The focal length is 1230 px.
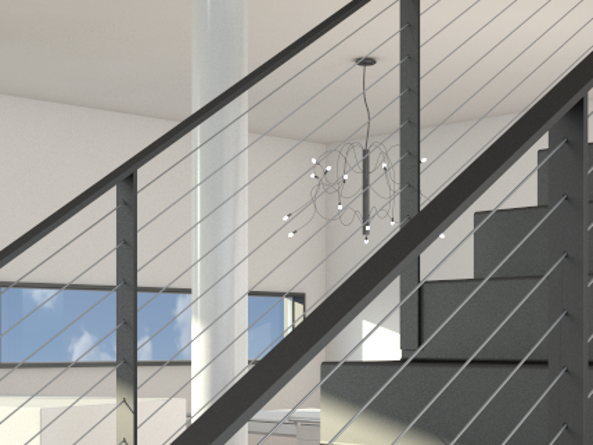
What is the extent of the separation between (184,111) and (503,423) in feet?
14.3

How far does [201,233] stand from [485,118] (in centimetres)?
357

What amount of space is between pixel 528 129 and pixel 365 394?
1.04m

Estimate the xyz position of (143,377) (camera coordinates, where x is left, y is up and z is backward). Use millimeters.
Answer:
(787, -796, -6249)

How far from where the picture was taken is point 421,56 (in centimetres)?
510

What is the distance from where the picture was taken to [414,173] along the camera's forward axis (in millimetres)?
2591

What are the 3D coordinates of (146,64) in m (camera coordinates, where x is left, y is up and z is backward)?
(0.63, 0.66, -5.21)

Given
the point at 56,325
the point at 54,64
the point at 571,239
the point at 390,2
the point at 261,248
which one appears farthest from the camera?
the point at 261,248

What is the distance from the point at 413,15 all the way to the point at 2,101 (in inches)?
140

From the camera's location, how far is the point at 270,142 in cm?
700

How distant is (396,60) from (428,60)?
0.13m

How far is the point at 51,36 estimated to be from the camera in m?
4.74

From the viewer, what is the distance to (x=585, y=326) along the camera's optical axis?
1428 millimetres

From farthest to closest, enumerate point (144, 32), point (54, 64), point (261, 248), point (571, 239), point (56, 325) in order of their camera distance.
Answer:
1. point (261, 248)
2. point (56, 325)
3. point (54, 64)
4. point (144, 32)
5. point (571, 239)

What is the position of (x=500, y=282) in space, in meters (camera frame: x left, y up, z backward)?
(-0.40, -0.12, -2.42)

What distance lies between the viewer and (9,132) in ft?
19.1

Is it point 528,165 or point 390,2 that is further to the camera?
point 528,165

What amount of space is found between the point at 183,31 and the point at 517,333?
2606 mm

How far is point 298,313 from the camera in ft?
23.3

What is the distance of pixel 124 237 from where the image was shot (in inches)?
81.9

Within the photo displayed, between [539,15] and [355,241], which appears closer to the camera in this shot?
[539,15]

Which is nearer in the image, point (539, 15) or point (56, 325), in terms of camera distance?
point (539, 15)

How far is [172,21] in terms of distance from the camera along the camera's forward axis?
453 centimetres
